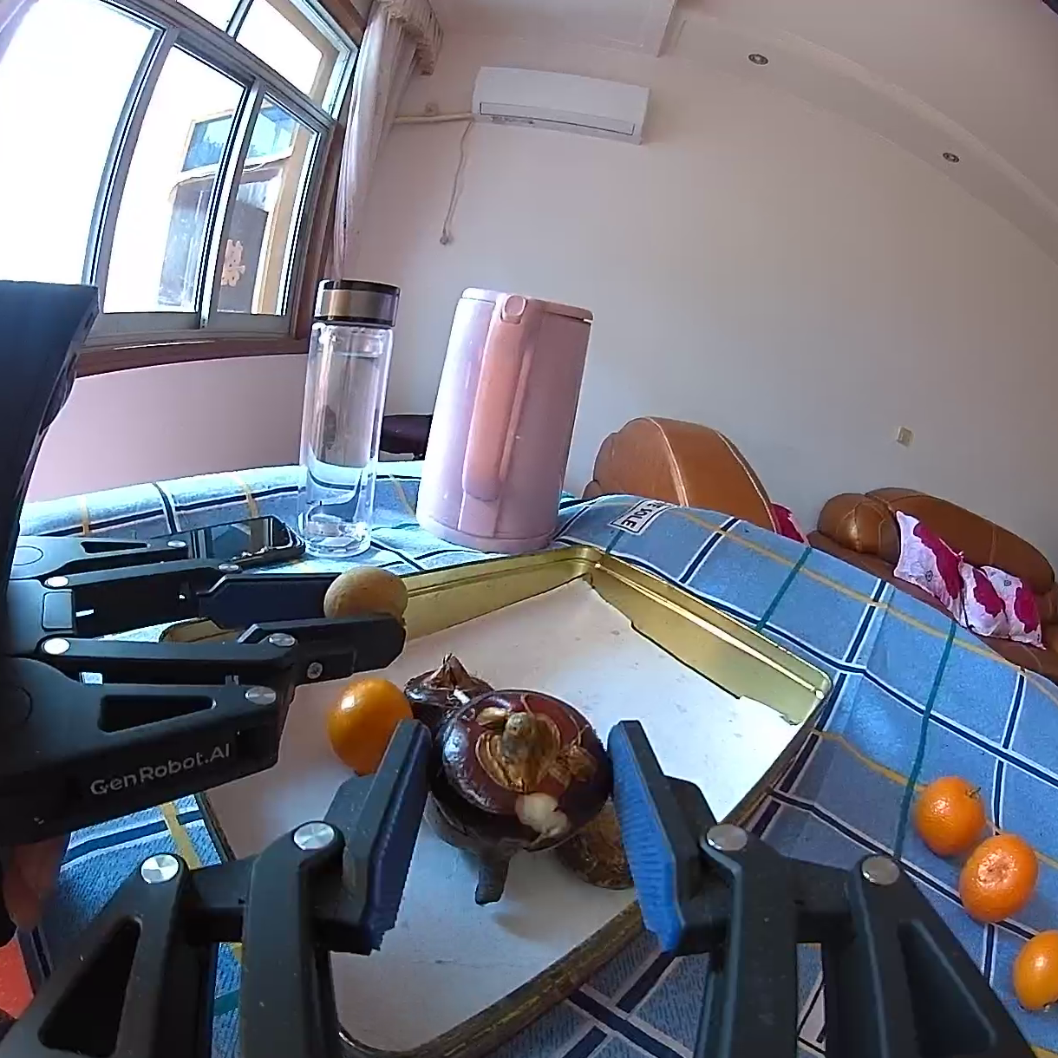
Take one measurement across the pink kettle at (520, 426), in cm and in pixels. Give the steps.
Actual size ≈ 12.5 cm
Edge pixels: (434, 411), (571, 435)
Size in the image = √((571 - 434)² + (435 - 411)²) = 139 px
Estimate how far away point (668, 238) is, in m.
1.994
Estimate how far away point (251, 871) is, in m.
0.069
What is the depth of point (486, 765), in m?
0.108
